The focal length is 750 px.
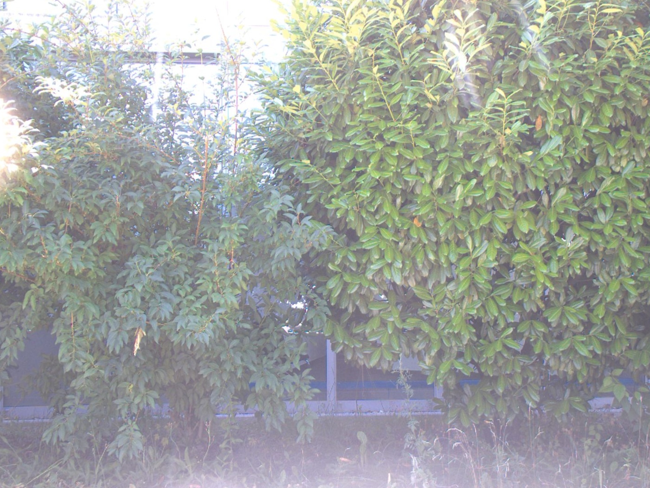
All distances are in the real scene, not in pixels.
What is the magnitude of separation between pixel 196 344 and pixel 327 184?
1242mm

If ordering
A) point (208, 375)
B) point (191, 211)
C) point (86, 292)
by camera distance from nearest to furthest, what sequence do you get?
point (86, 292) < point (191, 211) < point (208, 375)

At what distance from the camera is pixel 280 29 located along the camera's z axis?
14.8 ft

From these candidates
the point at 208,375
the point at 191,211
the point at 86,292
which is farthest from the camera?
the point at 208,375

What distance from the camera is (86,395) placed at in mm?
4620

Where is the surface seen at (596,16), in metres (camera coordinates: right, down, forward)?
(1.56, -1.25, 4.26)

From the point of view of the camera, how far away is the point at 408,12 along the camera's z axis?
419cm

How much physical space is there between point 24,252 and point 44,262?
103 millimetres

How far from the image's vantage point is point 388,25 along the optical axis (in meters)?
4.32

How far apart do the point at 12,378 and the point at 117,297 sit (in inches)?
29.9

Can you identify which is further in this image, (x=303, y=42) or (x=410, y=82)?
(x=303, y=42)

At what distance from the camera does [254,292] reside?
167 inches

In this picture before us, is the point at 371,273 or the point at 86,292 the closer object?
the point at 86,292

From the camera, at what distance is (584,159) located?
4091 millimetres

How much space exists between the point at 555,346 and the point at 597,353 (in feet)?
0.79

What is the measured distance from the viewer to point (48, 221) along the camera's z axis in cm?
378

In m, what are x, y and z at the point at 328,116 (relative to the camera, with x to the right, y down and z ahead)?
(0.02, -0.72, 4.44)

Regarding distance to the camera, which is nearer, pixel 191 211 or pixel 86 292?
pixel 86 292

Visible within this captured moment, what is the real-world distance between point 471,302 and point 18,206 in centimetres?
243

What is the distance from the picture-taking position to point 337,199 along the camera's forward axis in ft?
14.1

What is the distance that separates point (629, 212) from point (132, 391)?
2.90 metres

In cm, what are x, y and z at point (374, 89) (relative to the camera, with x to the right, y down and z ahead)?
(28, -82, 416)

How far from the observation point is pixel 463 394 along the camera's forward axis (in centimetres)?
504
